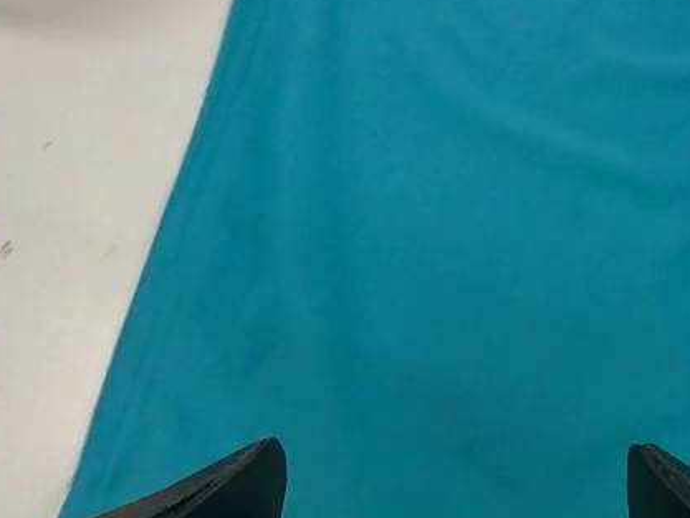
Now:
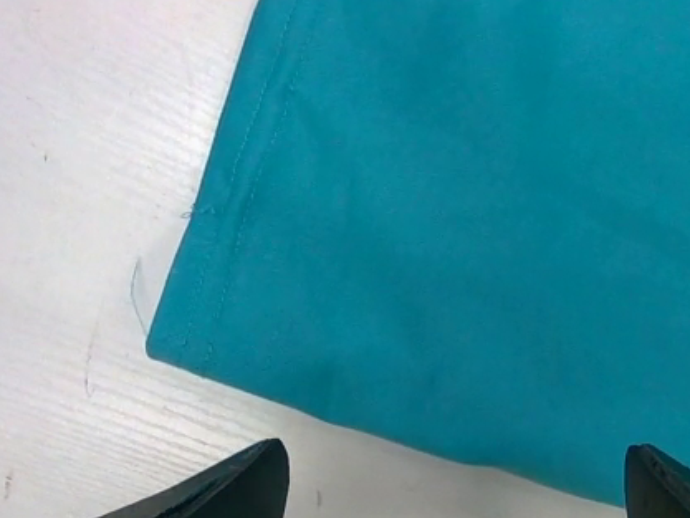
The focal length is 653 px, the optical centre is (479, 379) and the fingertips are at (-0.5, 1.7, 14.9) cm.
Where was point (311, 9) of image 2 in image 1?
[168, 318]
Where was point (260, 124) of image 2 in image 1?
[128, 410]
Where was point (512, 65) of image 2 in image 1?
[323, 347]
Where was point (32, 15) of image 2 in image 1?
out of view
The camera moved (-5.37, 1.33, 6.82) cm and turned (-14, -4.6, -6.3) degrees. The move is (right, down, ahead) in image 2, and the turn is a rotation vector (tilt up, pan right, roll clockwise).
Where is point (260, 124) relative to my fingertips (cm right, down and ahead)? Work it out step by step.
Same point in image 1: (128, 410)
Lens distortion: small
Without the rotation = (128, 410) rotated by (14, 4.6, 6.3) degrees = (193, 215)
Disparity in y = 215 - 124 = 91 px
Pixels from centre = 215 - 379 = -164 px
Depth = (focal length * move down - pixels from centre * move ahead) / disparity = (653 * 1.33 - (-164) * 6.82) / 91 = (868.49 - (-1118.48)) / 91 = 1986.97 / 91 = 21.8 cm
Right of the camera = (x - centre x) * depth / focal length = (260 - 479) * 21.8 / 653 = -7.3 cm
Down from the camera = (y - centre y) * depth / focal length = (124 - 379) * 21.8 / 653 = -8.5 cm
Offset = (right, down, depth) - fingertips = (-7.3, -8.5, 21.8) - (-0.5, 1.7, 14.9) = (-6.8, -10.2, 6.9) cm
Between the fingers? no
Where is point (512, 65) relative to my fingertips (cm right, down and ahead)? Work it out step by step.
Same point in image 1: (323, 347)
Lens distortion: small
Without the rotation = (323, 347) rotated by (14, 4.6, 6.3) degrees = (385, 169)
Disparity in x = 385 - 512 = -127 px
Pixels from centre = 385 - 479 = -94 px
Depth = (focal length * move right - pixels from centre * move ahead) / disparity = (653 * (-5.37) - (-94) * 6.82) / (-127) = (-3506.61 - (-641.08)) / (-127) = -2865.53 / (-127) = 22.6 cm
Right of the camera = (x - centre x) * depth / focal length = (512 - 479) * 22.6 / 653 = 1.1 cm
Down from the camera = (y - centre y) * depth / focal length = (65 - 379) * 22.6 / 653 = -10.9 cm
Offset = (right, down, depth) - fingertips = (1.1, -10.9, 22.6) - (-0.5, 1.7, 14.9) = (1.6, -12.6, 7.7) cm
Between the fingers? no
